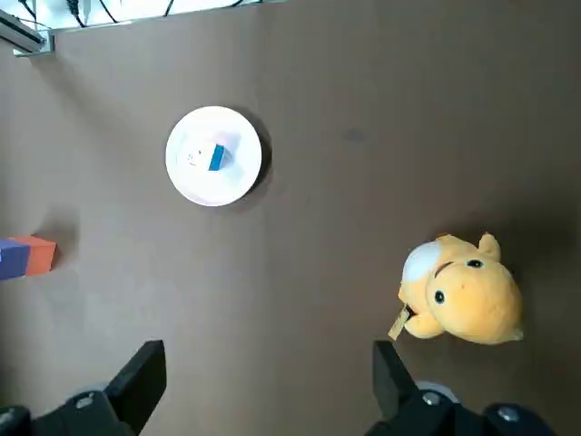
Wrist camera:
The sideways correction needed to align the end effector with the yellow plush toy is 0.210 m to the right.
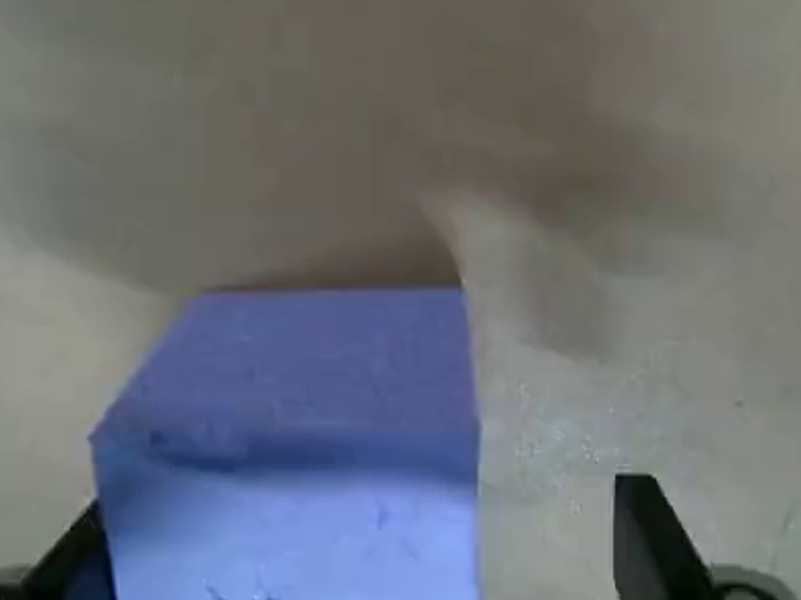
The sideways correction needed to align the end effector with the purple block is 0.012 m to the left.
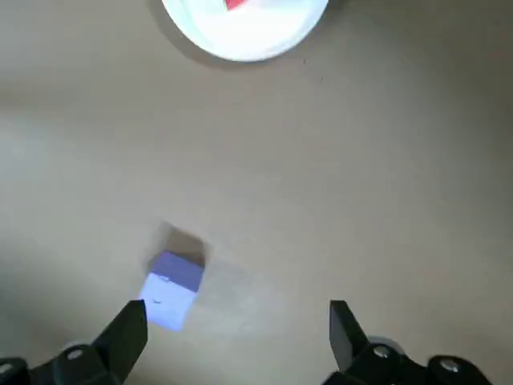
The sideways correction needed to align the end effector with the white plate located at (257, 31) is 0.008 m to the right.
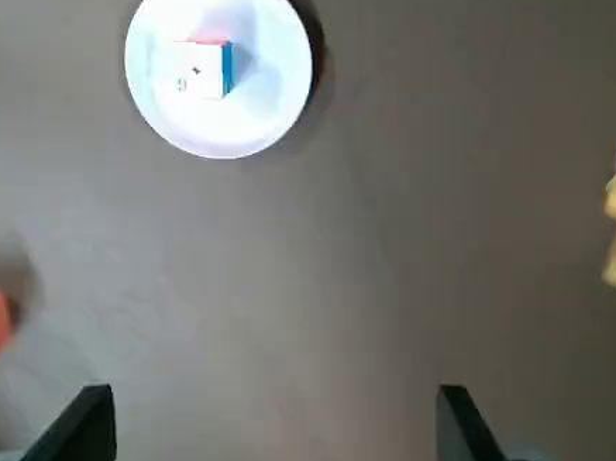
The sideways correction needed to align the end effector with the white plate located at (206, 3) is 0.092 m to the left.
